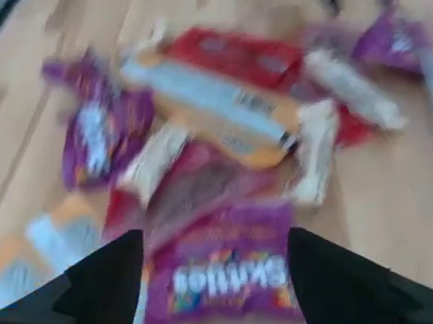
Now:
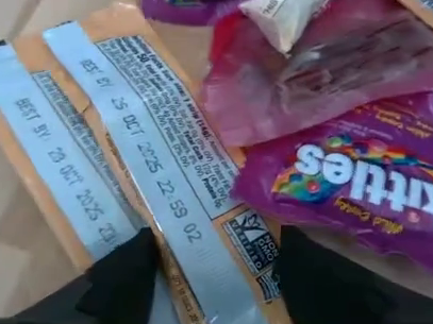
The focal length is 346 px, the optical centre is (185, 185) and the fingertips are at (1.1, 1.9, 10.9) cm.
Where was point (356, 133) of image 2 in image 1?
[197, 250]
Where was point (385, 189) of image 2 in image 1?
[227, 280]
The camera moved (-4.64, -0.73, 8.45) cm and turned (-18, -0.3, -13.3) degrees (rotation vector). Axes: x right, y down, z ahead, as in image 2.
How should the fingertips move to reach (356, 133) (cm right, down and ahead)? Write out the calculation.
Match in image 1: (197, 250)
Lens distortion: small
With the camera's turn undone = (197, 250) rotated by (18, 0.3, 13.3) degrees = (196, 143)
Shift in x = 196 - 356 = -160 px
Pixels from centre = 196 - 185 = 11 px
Depth = (focal length * move right - pixels from centre * move ahead) / shift = (346 * (-4.64) - 11 * 8.45) / (-160) = (-1605.44 - 92.95) / (-160) = -1698.39 / (-160) = 10.6 cm
Right of the camera = (x - centre x) * depth / focal length = (356 - 185) * 10.6 / 346 = 5.2 cm
Down from the camera = (y - centre y) * depth / focal length = (133 - 185) * 10.6 / 346 = -1.6 cm
Offset = (right, down, depth) - fingertips = (5.2, -1.6, 10.6) - (1.1, 1.9, 10.9) = (4.1, -3.5, -0.3) cm
If I closed now, would that point be between the fingertips? no
